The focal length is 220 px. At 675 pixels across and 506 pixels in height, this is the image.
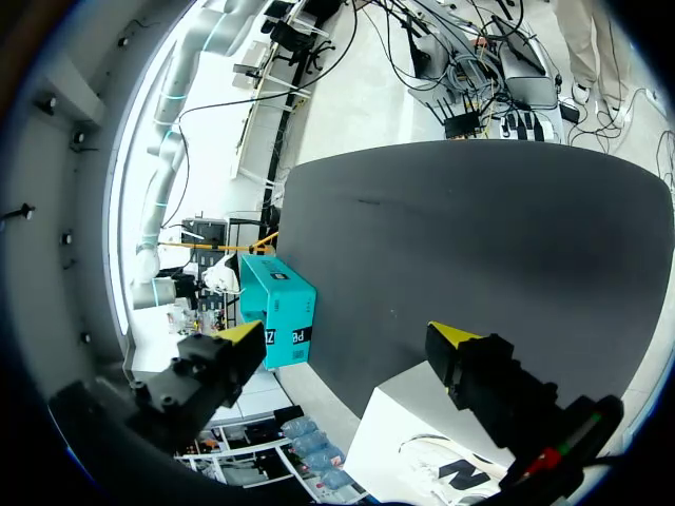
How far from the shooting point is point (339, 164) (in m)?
0.62

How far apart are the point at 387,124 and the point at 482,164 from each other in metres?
1.44

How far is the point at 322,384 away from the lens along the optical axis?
2.00 metres

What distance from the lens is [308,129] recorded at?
254.3cm

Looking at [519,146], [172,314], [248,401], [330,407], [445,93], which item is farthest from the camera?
[172,314]

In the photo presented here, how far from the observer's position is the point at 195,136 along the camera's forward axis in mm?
2381

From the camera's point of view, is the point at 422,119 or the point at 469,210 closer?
the point at 469,210

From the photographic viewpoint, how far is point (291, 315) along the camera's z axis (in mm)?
629

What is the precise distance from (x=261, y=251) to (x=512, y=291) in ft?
10.41

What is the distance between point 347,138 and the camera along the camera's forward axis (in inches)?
74.32

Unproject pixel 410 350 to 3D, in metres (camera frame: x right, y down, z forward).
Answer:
(0.129, 0.208, 0.390)

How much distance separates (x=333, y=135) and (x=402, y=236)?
2.00 m

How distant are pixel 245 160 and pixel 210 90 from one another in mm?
1389

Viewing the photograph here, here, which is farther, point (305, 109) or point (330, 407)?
point (305, 109)

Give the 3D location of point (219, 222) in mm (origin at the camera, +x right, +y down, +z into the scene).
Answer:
(-1638, -293, 2562)

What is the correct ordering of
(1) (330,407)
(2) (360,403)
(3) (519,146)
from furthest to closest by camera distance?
(1) (330,407) → (2) (360,403) → (3) (519,146)

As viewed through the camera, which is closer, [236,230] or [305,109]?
[305,109]

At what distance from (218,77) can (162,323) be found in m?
4.04

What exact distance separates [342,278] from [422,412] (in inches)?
15.69

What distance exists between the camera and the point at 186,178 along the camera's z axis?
243.1 centimetres

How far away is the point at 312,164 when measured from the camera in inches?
29.28

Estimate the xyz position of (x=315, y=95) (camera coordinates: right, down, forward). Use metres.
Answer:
(-0.399, -2.030, 2.490)

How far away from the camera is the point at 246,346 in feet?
0.28
